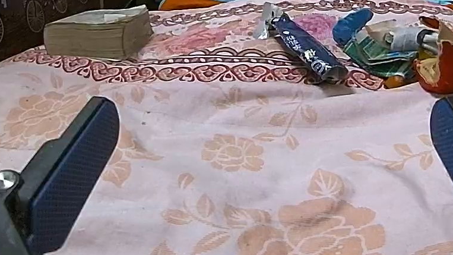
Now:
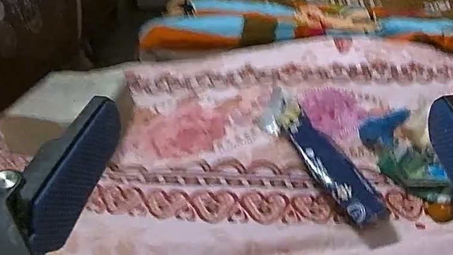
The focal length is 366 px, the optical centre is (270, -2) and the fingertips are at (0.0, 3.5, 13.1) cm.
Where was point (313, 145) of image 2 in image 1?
[290, 29]
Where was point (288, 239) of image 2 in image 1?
[265, 88]
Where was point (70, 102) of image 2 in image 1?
[101, 17]
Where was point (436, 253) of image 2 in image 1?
[387, 104]
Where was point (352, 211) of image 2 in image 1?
[314, 66]
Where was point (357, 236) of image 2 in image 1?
[321, 91]
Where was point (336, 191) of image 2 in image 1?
[304, 54]
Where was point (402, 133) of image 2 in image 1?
[367, 31]
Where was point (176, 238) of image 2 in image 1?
[178, 86]
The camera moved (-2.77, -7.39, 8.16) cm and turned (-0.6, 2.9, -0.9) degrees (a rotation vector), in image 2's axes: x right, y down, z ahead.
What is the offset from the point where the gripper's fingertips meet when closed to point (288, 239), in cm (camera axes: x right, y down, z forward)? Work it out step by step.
Match in image 1: (265, 88)
Lens distortion: too large to triangulate
Estimated depth: about 17.5 cm
Right of the camera: about 1.0 cm
Down from the camera: about 13.6 cm
From the fingertips = (right, down, depth) - fingertips = (1.0, 13.6, 17.5) - (0.0, 3.5, 13.1) = (1.0, 10.1, 4.4) cm
Is that point where the fingertips would close? no
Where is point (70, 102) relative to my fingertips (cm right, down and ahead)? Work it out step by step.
Match in image 1: (101, 17)
Lens distortion: too large to triangulate
Estimated depth: about 26.1 cm
Right of the camera: about -16.5 cm
Down from the camera: about 8.6 cm
From the fingertips = (right, down, depth) - fingertips = (-16.5, 8.6, 26.1) - (0.0, 3.5, 13.1) = (-16.5, 5.1, 13.0) cm
Is that point where the fingertips would close? no
